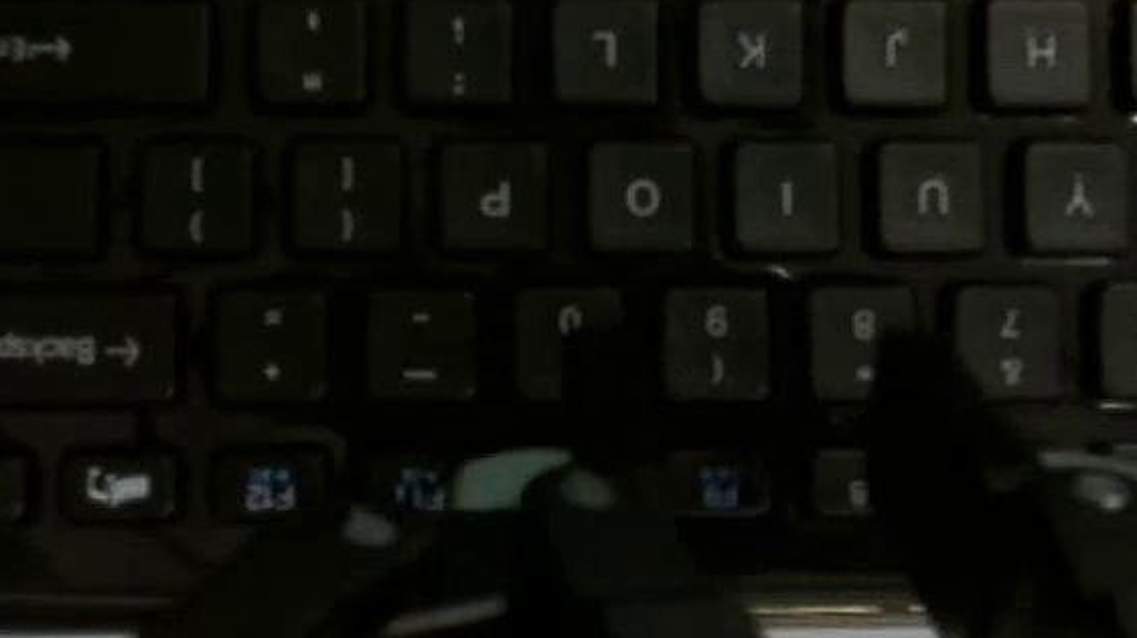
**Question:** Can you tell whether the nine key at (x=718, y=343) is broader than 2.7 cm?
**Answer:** Nope.

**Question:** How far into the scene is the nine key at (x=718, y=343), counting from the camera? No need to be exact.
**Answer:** 19 cm.

